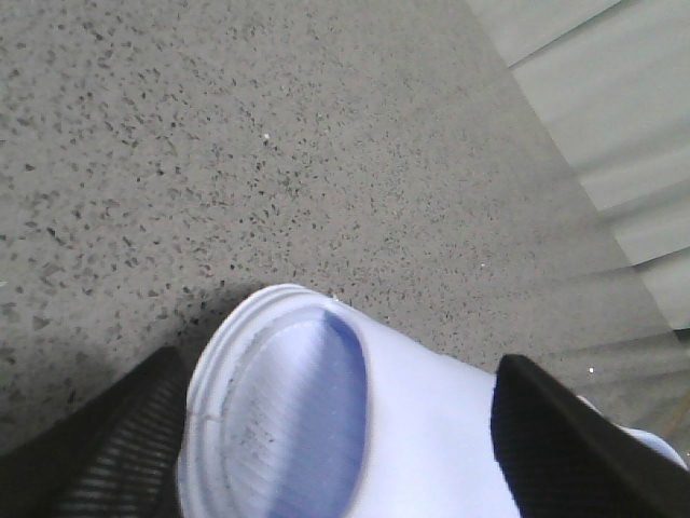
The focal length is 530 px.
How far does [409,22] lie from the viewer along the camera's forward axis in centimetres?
40.2

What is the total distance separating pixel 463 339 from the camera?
1.024 ft

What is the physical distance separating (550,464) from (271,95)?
0.646 feet

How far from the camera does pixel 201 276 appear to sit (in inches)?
7.14

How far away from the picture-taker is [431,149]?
14.29 inches

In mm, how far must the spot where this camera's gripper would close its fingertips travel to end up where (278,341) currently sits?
59

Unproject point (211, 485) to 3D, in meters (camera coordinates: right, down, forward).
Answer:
(-0.032, 0.060, 0.130)

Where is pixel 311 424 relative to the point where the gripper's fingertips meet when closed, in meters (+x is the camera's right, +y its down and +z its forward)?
(-0.011, 0.028, 0.059)

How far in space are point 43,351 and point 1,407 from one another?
0.052 ft

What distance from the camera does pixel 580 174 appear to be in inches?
27.24

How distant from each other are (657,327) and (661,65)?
0.38 meters

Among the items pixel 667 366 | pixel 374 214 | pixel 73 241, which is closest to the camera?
pixel 73 241

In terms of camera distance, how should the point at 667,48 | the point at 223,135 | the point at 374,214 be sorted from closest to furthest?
the point at 223,135, the point at 374,214, the point at 667,48

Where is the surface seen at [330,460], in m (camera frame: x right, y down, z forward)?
(-0.005, 0.072, 0.172)

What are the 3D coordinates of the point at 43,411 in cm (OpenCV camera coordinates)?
(-7.4, 4.3, 13.2)

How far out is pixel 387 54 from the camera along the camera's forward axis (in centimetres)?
35.5

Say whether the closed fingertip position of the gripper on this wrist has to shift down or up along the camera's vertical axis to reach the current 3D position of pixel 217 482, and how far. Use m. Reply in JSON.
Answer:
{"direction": "down", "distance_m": 0.027}

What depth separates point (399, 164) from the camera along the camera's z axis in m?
0.32

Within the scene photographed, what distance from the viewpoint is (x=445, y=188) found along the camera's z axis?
36.2cm

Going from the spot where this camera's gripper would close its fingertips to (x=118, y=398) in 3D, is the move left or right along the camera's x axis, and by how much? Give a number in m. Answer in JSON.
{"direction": "left", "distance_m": 0.037}

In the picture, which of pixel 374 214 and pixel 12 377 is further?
pixel 374 214

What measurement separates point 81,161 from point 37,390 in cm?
6.7

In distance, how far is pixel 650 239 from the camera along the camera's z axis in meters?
0.75

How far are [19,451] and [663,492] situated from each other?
8.5 centimetres

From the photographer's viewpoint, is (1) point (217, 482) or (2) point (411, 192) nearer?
(1) point (217, 482)

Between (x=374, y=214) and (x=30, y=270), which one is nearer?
(x=30, y=270)
